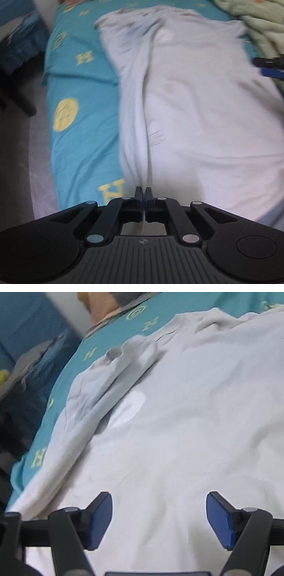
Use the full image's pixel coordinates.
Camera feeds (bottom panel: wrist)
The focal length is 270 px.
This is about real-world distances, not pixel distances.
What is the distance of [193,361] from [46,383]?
2.699 ft

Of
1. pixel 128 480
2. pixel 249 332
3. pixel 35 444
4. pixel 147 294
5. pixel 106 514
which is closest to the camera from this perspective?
pixel 106 514

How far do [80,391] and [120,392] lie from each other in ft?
0.293

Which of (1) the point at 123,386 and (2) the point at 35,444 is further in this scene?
(2) the point at 35,444

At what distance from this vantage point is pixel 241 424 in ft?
0.843

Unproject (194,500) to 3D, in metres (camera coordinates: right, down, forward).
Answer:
(0.045, 0.058, 0.230)

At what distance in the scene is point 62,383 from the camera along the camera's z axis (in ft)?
2.321

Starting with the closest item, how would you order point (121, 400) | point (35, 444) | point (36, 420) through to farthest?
point (121, 400), point (35, 444), point (36, 420)

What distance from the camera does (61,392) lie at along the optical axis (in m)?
0.657

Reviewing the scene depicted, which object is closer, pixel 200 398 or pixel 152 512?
pixel 152 512

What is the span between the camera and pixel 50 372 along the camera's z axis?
1026 millimetres

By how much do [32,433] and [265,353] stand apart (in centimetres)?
111.4

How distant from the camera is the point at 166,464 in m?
0.279

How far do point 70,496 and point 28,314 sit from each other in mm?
1200

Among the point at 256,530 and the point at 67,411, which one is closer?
the point at 256,530

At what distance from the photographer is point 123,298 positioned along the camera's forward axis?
857mm

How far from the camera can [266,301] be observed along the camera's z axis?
0.454m

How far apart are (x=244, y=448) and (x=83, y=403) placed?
11.35 inches

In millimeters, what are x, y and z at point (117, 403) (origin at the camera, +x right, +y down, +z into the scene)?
(-39, -48, 431)

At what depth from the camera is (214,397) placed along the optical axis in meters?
0.298

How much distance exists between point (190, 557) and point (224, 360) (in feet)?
0.806

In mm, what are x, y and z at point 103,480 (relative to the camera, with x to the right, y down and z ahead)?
(-45, 54, 313)

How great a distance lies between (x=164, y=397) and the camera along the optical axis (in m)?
0.359
